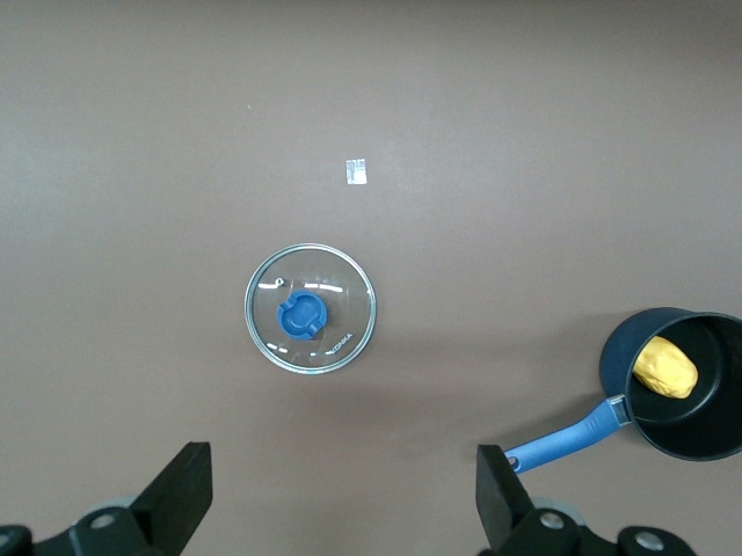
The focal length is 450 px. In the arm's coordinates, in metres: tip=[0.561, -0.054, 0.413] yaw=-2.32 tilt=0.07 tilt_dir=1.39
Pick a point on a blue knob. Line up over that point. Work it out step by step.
Blue knob: at (303, 313)
Where the gripper would land: (385, 290)
Offset right in the image ≈ -0.098 m
Offset up in the image ≈ -0.019 m
Image right, in the arm's axes = (cos(yaw), sin(yaw)) = (cos(-2.32), sin(-2.32)) = (-0.681, -0.732)
Image up, in the arm's axes = (-sin(yaw), cos(yaw)) = (0.732, -0.681)
Move = offset right * image right + offset up * image up = -0.098 * (-0.681, -0.732) + (-0.019) * (0.732, -0.681) = (0.053, 0.085) m
New position = tip + move = (0.561, -0.054) + (0.053, 0.085) = (0.614, 0.031) m
Length of the move = sqrt(0.053^2 + 0.085^2) = 0.100 m
Lined up to begin with (within 0.02 m)? 0.100 >= 0.02, so no
